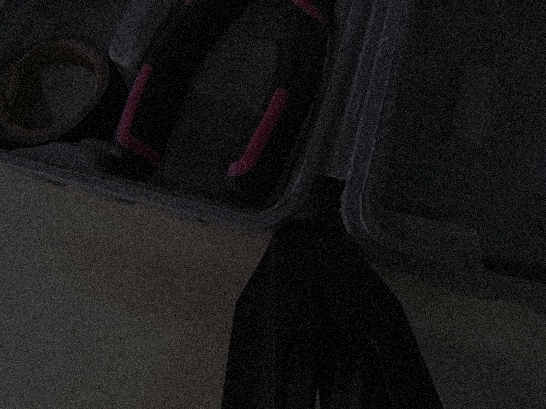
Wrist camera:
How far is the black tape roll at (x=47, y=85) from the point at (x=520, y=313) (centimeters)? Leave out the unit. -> 16.4
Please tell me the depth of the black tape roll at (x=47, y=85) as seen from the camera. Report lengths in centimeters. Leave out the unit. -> 11.7
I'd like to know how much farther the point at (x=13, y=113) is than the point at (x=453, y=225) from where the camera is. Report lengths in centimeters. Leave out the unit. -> 3.2
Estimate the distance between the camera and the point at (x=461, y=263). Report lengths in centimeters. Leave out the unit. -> 7.5
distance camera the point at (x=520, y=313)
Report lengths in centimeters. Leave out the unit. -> 8.8
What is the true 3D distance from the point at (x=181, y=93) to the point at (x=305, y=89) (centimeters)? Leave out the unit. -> 4.1
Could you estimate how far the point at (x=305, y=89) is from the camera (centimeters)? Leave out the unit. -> 9.4
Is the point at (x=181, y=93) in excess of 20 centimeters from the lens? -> nope
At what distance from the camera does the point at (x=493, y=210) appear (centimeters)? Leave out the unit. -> 9.4
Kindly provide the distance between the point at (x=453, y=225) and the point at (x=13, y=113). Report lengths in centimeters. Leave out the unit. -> 13.8
